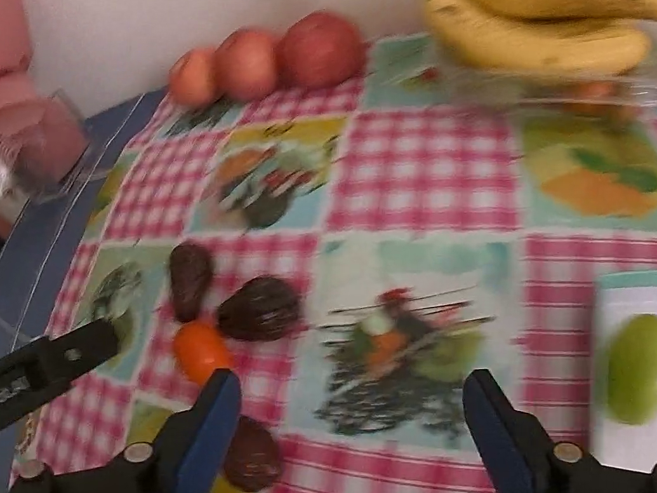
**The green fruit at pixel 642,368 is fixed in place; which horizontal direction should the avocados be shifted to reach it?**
Right

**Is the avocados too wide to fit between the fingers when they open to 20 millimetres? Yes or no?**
Yes

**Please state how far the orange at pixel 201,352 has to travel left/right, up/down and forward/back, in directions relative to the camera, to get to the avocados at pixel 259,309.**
Right by 33 millimetres, up by 24 millimetres and forward by 5 millimetres

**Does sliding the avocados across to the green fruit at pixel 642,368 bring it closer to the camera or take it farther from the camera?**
Closer

